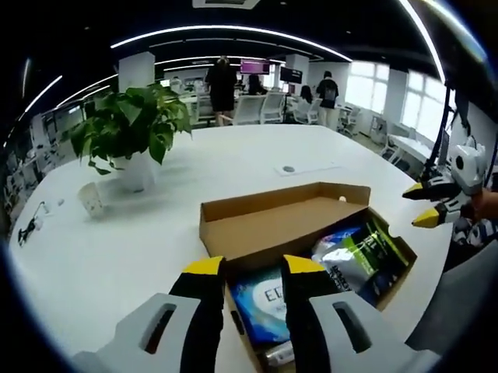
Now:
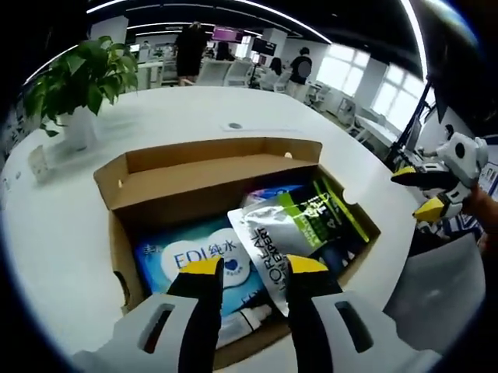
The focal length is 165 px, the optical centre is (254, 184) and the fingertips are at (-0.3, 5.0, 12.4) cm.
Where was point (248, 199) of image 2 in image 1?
[321, 243]
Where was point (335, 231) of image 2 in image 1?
[383, 260]
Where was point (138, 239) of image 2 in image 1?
[233, 281]
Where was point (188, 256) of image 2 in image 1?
[276, 291]
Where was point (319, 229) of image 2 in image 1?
[372, 261]
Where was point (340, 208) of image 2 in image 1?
[386, 242]
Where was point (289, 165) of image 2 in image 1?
[347, 212]
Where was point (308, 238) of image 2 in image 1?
[365, 269]
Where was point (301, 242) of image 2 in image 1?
[360, 272]
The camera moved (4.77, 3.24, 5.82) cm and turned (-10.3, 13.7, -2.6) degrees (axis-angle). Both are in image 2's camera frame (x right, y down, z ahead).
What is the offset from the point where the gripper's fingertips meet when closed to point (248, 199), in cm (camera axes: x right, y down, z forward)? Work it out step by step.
Same point in image 1: (321, 243)
Lens distortion: too large to triangulate
Depth by eye ~ 19.8 cm
Right of the camera = (x - centre x) * depth / focal length = (248 - 254) * 19.8 / 165 = -0.7 cm
Down from the camera = (y - centre y) * depth / focal length = (199 - 184) * 19.8 / 165 = 1.8 cm
From the fingertips = (right, down, depth) - fingertips = (-0.7, 1.8, 19.8) - (-0.3, 5.0, 12.4) = (-0.4, -3.2, 7.4) cm
Between the fingers? no
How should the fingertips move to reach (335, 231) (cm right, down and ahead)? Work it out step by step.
Same point in image 1: (383, 260)
Lens distortion: too large to triangulate
Depth by eye ~ 18.2 cm
Right of the camera ~ 10.1 cm
Down from the camera ~ 5.8 cm
From the fingertips = (right, down, depth) - fingertips = (10.1, 5.8, 18.2) - (-0.3, 5.0, 12.4) = (10.4, 0.8, 5.8) cm
Between the fingers? no
